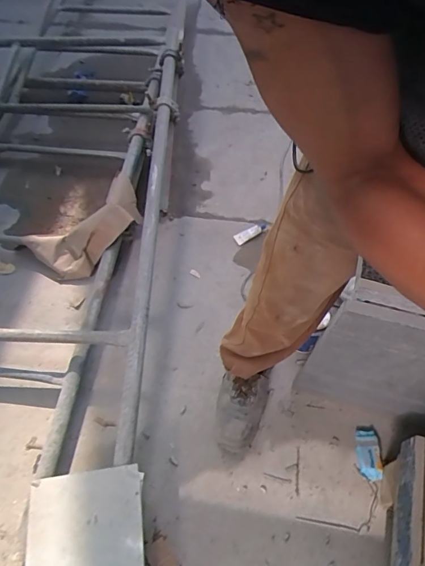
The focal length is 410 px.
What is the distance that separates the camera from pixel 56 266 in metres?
1.22

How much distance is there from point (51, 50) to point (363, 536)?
1.85 meters

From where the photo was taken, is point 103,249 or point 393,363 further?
point 103,249

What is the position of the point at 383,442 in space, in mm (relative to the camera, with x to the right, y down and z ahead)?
(413, 387, 992)

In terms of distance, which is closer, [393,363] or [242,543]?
[393,363]

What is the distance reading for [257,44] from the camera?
25.5 cm

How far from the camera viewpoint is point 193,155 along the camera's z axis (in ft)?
4.79

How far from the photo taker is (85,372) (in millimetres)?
1075

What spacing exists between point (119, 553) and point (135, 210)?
2.794 ft

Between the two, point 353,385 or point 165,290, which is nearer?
point 353,385

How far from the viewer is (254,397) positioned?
3.265ft

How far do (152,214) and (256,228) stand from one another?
13.95 inches

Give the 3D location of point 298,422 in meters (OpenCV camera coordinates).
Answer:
(0.217, 0.350, 1.030)

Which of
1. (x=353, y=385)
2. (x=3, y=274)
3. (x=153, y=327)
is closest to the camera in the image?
(x=353, y=385)

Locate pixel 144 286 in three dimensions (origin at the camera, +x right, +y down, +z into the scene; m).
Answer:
(-0.174, 0.009, 1.055)

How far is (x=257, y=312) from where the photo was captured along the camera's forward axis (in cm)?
76.9

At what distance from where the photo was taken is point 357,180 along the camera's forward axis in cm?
30.2

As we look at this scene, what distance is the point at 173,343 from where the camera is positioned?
3.786 ft

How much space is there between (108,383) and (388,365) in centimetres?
73.6

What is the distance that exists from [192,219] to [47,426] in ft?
2.46

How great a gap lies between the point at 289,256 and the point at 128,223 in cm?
68.8

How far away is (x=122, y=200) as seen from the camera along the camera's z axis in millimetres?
1192

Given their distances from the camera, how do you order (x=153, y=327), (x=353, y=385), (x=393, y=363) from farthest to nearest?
(x=153, y=327) > (x=353, y=385) > (x=393, y=363)
